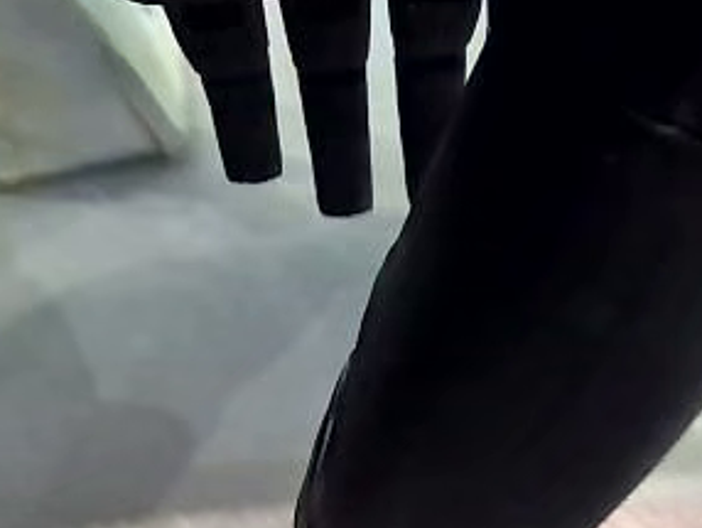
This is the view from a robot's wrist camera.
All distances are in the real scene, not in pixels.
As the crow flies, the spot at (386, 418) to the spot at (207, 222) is 0.179 m.
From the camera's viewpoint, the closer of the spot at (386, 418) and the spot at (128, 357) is the spot at (386, 418).
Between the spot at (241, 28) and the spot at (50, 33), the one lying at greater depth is the spot at (50, 33).
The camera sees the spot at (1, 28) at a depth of 0.169 m.
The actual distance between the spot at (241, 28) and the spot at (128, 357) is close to 0.136 m.
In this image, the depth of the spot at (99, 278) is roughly 0.236 m.
